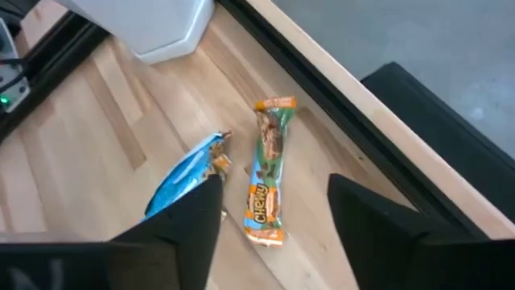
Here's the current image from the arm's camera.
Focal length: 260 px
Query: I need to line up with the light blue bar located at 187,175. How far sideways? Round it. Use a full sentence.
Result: The side-to-side move that centers the gripper on the light blue bar located at 187,175 is 3 inches to the left.
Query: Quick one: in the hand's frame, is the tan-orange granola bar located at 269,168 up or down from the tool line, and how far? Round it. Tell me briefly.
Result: It's 2 inches down.
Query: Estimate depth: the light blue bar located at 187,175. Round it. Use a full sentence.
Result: The camera is separated from the light blue bar located at 187,175 by 10 inches.
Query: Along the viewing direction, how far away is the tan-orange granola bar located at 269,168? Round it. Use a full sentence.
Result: Measured from the camera, the tan-orange granola bar located at 269,168 is 9 inches away.
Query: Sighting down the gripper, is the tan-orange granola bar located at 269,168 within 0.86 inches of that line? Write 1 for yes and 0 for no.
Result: 0
